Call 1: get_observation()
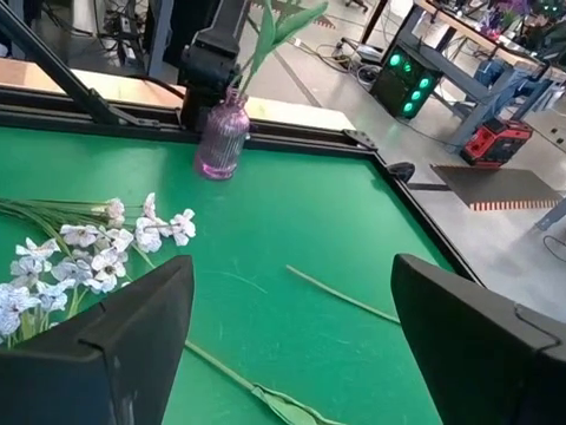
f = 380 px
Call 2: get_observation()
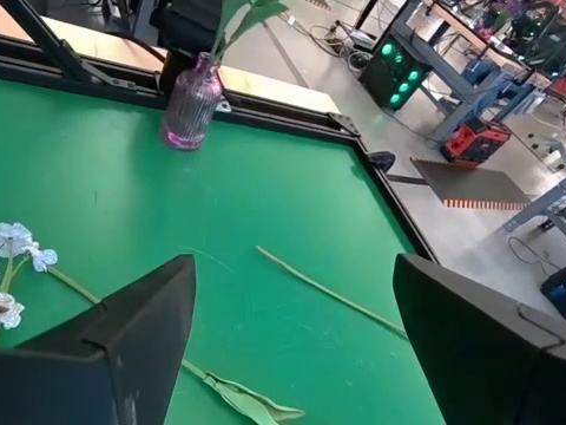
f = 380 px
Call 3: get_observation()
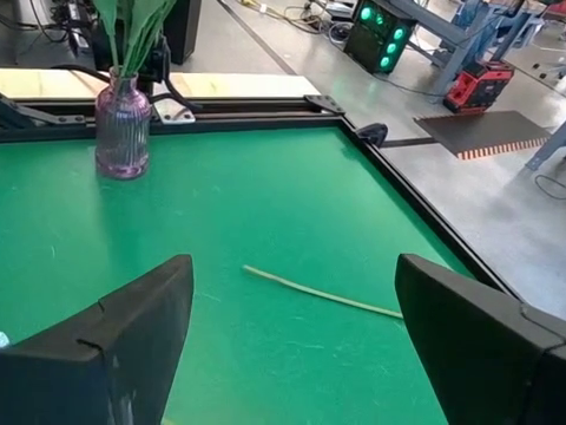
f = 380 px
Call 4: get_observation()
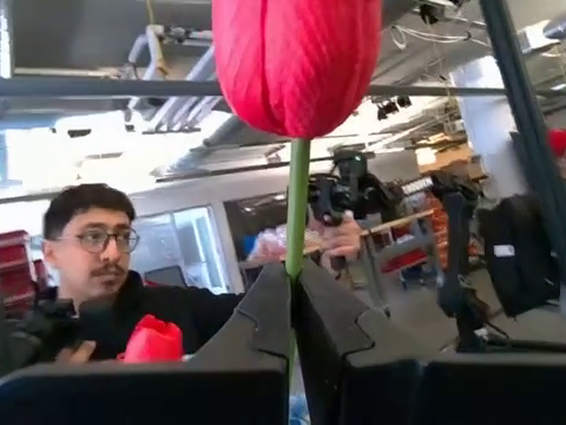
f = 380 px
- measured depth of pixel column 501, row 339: 0.908 metres
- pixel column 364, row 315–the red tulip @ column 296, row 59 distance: 0.047 metres
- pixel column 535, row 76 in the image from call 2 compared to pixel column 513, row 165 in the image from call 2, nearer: pixel column 535, row 76 in the image from call 2
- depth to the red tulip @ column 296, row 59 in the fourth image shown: 0.064 metres
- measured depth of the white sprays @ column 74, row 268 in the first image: 0.353 metres
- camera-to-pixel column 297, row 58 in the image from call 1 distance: 3.898 metres
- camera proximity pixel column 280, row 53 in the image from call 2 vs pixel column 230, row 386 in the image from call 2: pixel column 230, row 386 in the image from call 2
